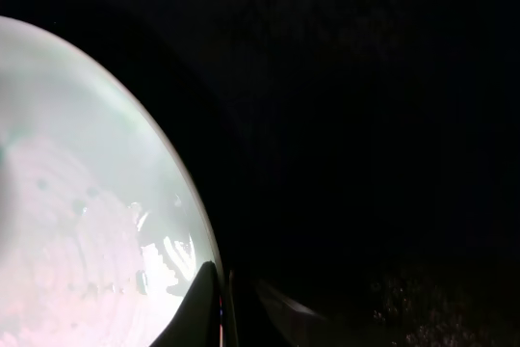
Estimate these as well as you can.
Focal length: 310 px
- From the tips of the fingers, how far is it to the plate at (56, 173)? No need to be exact.
- 78 mm
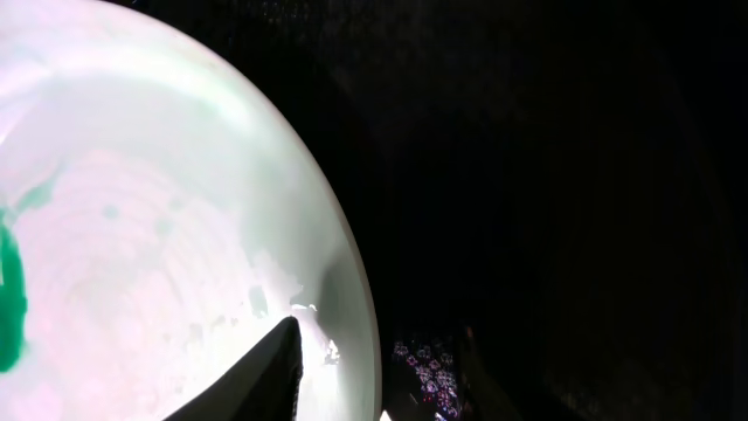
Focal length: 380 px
- From the tips of the fingers, how far is it to the tray at (175, 234)? No need to be exact.
- 71 mm
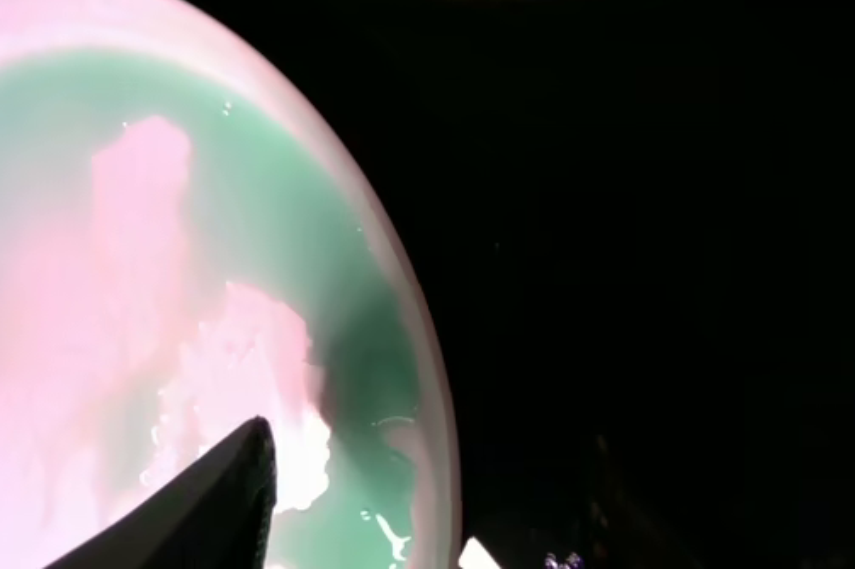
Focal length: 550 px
- From the tips of the fingers, how far is it to the wet plate at (45, 264)? No need to be exact.
- 97 mm
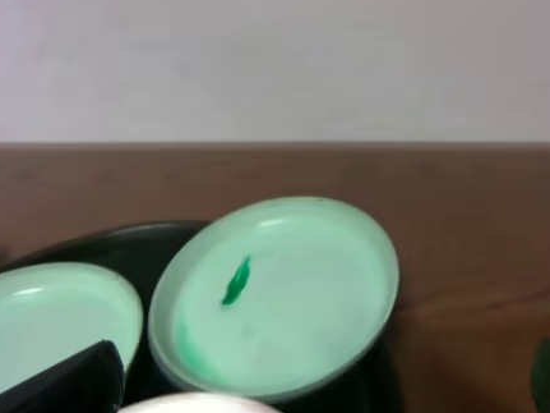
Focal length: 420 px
- From the tips of the fingers, how far is it to the back plate at (278, 296)? No need to be exact.
- 239 mm
